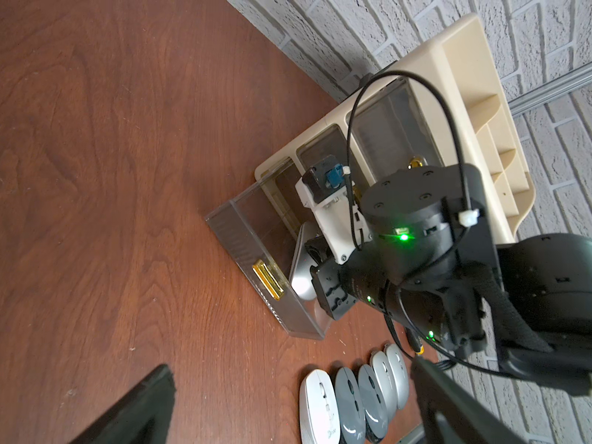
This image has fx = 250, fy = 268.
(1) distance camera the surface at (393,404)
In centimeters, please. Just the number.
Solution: 44.3
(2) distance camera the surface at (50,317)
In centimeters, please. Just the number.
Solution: 18.8
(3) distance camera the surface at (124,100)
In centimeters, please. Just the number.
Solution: 26.7
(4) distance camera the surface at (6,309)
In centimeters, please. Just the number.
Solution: 17.4
